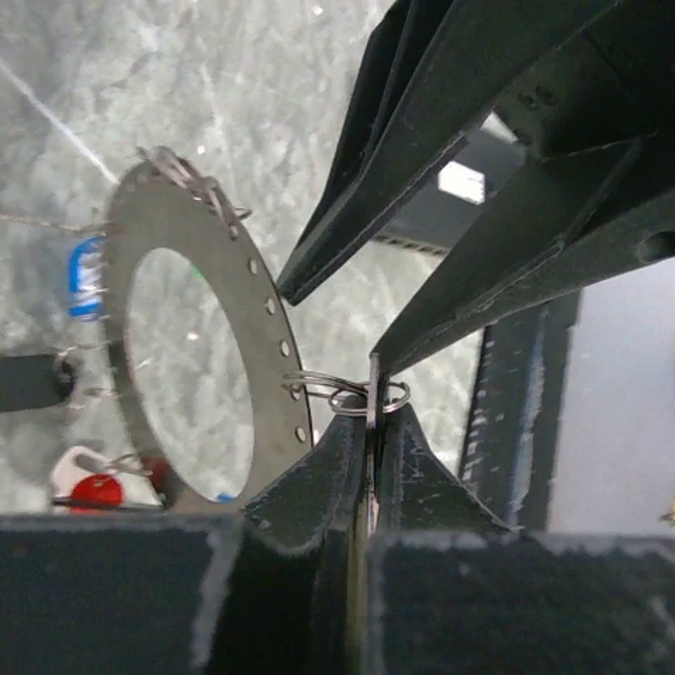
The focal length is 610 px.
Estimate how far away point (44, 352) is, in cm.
26.1
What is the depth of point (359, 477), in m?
0.096
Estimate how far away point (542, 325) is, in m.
0.539
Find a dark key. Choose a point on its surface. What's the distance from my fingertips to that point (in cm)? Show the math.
Where the fingertips would meet: pixel (384, 412), depth: about 14.9 cm
Dark key: pixel (10, 383), depth: about 24.7 cm
Forward = object depth - fingertip depth = 24.7 - 14.9 = 9.8 cm
Right of the fingertips: about -15.7 cm
Down from the fingertips: about 0.0 cm
Distance = sqrt(forward^2 + right^2 + down^2) = sqrt(9.8^2 + (-15.7)^2 + 0.0^2) = 18.5 cm
